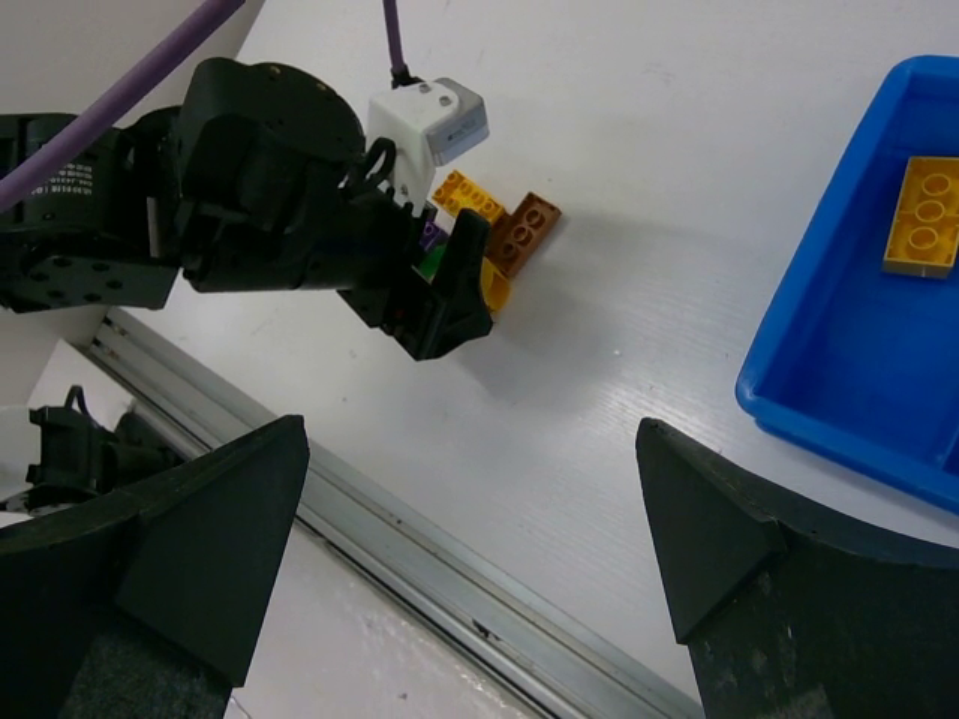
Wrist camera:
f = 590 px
Suppose a robot drags the yellow brick at column 917, row 217 a little to the right. Relative to the image, is that toward the centre or away from the centre?
=> Away from the centre.
If the image gets a direction arrow showing which way the yellow brick at column 917, row 217 must move to reach the gripper, does it point left or right?
=> Left.
In a vertically flipped version of this photo, is the blue tray at column 839, row 376 on the left or right?
=> Right.
Which side edge of the frame is the blue tray at column 839, row 376 farthest from: right or left?
=> Left.
